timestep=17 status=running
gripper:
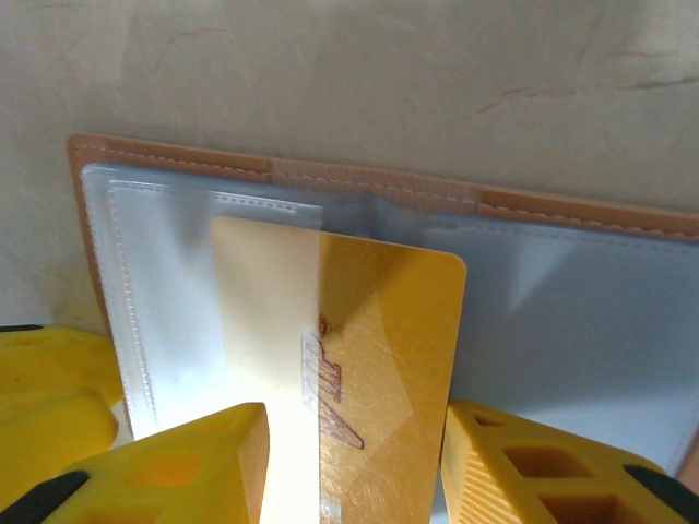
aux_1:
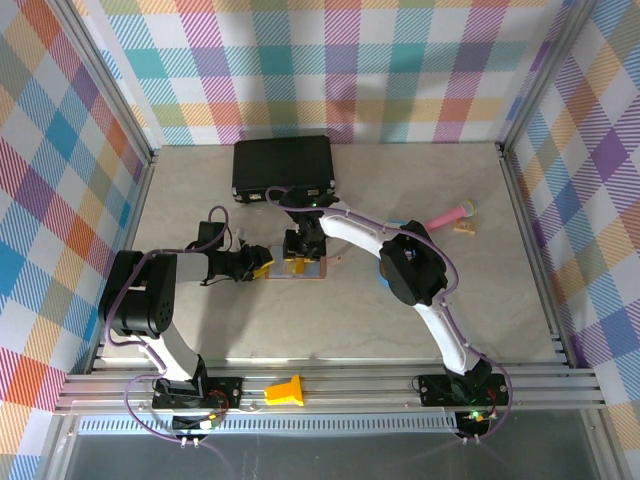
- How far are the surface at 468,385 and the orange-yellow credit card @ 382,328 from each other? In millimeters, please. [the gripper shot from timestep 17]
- 29 mm
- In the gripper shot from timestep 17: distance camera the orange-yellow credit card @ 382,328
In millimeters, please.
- 86 mm
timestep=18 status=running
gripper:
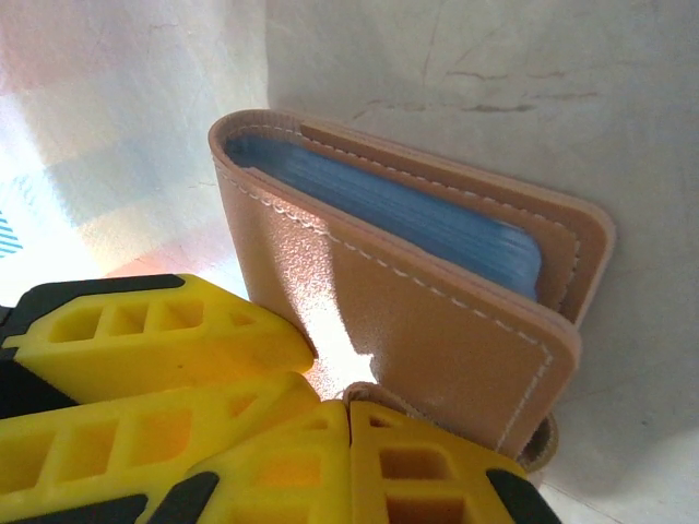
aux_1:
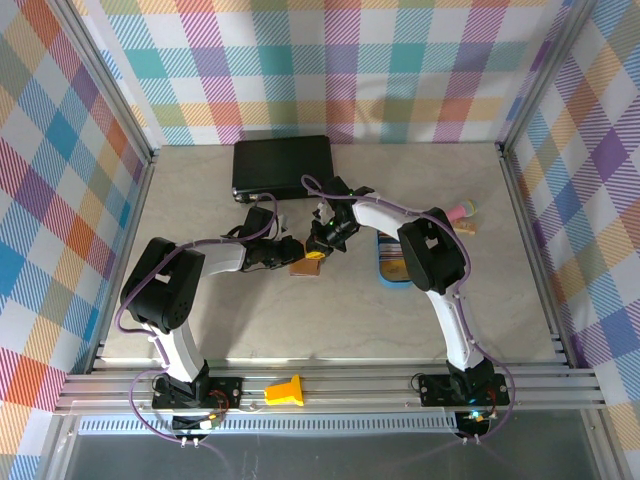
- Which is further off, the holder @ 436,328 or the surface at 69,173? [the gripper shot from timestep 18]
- The surface at 69,173
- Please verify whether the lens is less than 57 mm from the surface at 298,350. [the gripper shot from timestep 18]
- No
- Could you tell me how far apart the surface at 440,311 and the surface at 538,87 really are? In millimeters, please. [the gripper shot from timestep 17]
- 43 mm
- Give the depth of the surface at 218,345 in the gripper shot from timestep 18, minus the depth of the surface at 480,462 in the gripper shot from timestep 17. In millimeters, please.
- 32 mm
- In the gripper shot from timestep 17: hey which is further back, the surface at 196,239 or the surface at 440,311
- The surface at 196,239
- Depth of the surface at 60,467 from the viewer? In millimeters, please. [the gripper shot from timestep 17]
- 91 mm
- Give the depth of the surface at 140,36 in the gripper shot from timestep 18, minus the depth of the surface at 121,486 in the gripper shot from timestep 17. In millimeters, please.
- 51 mm
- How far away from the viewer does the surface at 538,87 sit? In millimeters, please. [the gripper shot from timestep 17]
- 73 mm
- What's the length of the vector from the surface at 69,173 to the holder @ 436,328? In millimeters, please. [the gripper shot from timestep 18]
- 222 mm
